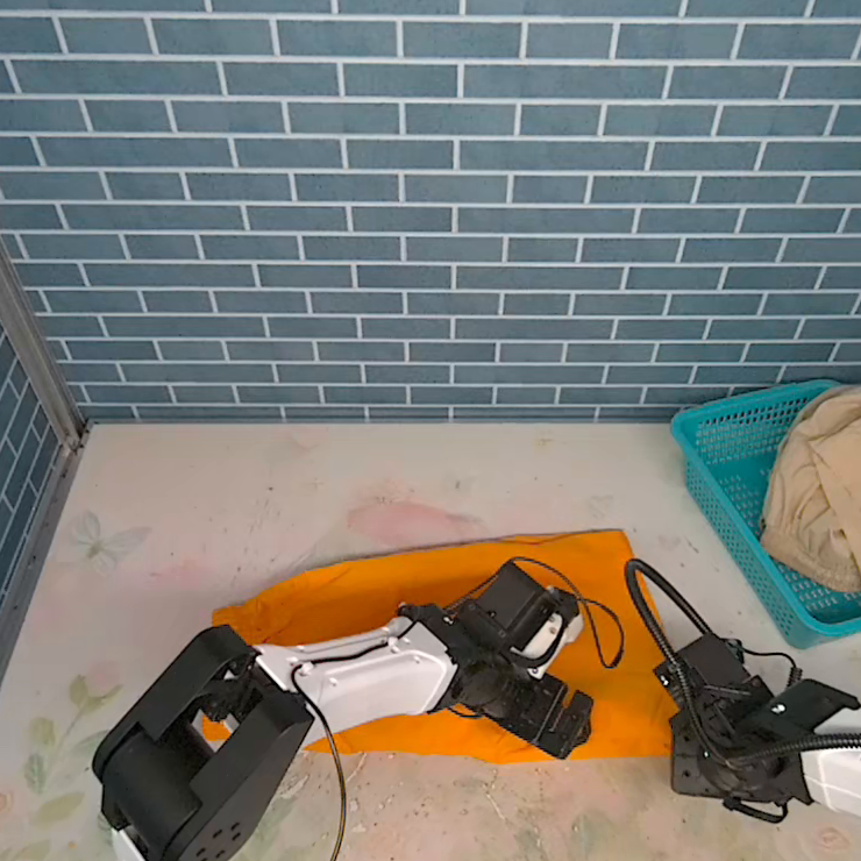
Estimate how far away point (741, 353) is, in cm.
119.6
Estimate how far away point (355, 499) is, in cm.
116.2
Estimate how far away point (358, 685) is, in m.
0.580
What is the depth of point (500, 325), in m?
1.154
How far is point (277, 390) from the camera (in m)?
1.249
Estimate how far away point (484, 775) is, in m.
0.911
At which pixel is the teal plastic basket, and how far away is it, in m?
(727, 446), 1.167 m
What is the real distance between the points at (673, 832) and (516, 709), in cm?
22.5
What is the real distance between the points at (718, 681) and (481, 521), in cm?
49.2
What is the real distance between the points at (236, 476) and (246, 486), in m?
0.027
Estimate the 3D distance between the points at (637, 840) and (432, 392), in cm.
66.5
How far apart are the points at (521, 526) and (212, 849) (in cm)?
68.9
